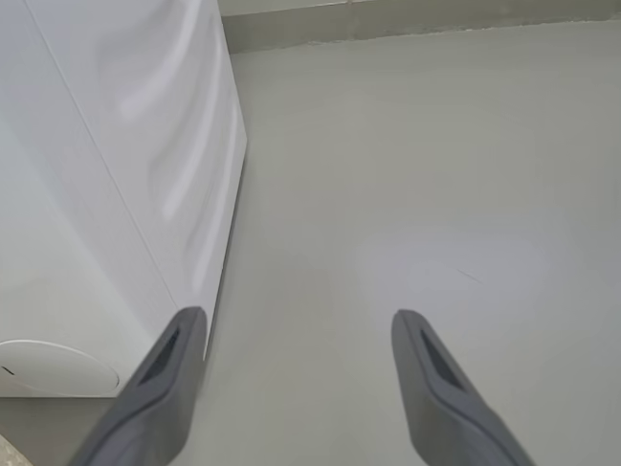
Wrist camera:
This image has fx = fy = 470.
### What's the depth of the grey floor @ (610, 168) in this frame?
58.7 centimeters

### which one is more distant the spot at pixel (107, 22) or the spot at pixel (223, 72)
the spot at pixel (223, 72)

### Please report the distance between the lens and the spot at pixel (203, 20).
48.5 centimeters

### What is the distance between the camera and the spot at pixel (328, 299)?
49.9 centimeters

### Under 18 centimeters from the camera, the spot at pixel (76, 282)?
nope

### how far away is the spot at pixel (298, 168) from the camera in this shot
65.2 centimeters

